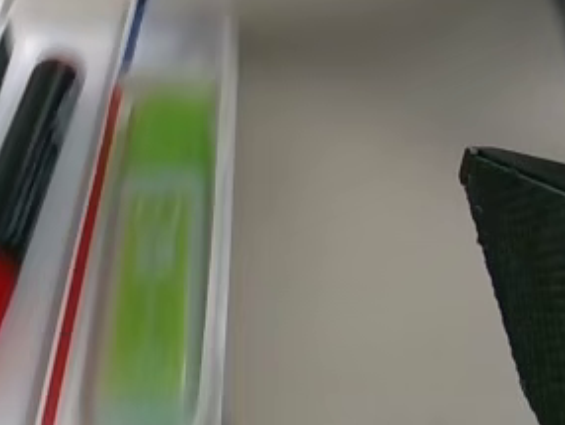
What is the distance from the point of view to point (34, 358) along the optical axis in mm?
206

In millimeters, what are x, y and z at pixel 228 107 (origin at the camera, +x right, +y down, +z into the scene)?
(-19, -36, 268)

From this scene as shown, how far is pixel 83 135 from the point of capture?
260 millimetres

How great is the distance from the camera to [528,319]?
0.094 m

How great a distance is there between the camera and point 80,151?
25.6 cm

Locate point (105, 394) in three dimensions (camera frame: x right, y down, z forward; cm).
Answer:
(-4.4, 4.5, 19.7)

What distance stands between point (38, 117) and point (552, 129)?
170 mm

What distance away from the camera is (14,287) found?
0.222m

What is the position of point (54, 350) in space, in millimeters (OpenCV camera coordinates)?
(-61, 37, 208)

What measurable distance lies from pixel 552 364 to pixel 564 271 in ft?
0.034

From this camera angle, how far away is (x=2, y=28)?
0.286 meters

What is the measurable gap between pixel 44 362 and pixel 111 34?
0.463 ft

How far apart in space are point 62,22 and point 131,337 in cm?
14.6

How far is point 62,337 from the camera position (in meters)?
0.211

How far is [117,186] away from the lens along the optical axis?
0.244 m

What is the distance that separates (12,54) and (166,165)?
88 millimetres

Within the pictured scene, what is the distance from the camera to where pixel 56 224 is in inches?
9.34
